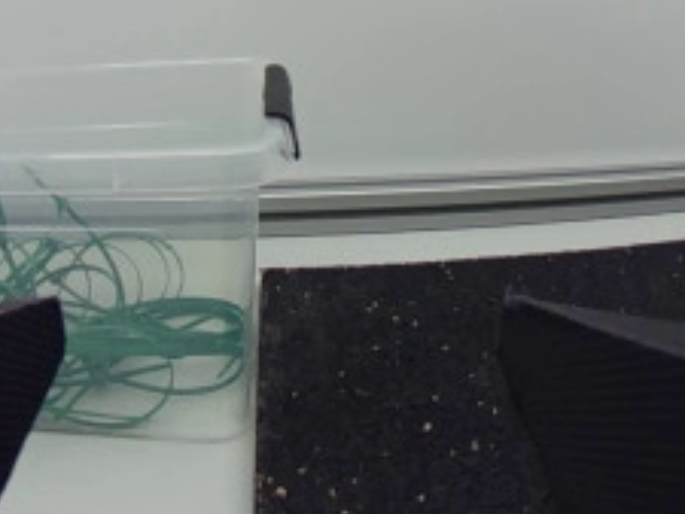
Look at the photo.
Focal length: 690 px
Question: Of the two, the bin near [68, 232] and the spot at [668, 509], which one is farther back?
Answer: The bin near [68, 232].

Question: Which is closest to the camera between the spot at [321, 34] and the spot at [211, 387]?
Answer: That's the spot at [211, 387].

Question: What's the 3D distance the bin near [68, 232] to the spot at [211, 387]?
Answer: approx 112 millimeters

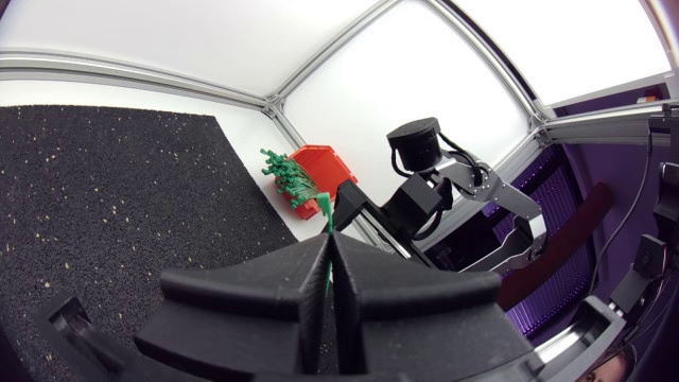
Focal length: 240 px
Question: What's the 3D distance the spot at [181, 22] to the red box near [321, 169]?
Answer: approx 555 millimeters

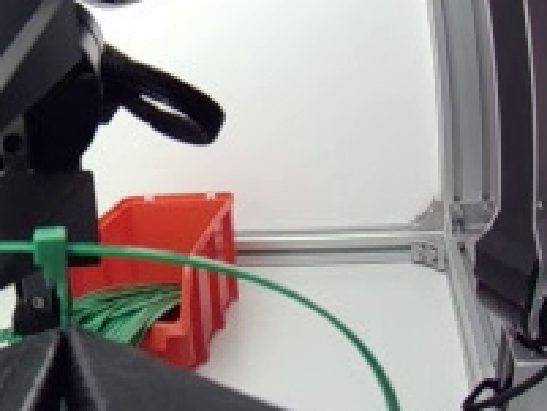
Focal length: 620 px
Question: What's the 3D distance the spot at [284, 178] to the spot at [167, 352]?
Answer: approx 351 millimeters

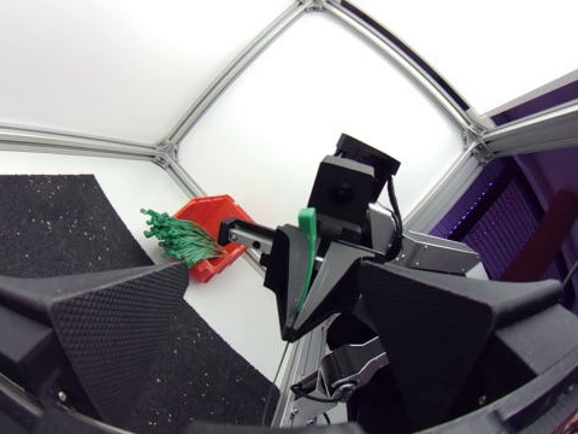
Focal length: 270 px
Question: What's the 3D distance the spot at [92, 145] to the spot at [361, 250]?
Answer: approx 643 millimeters

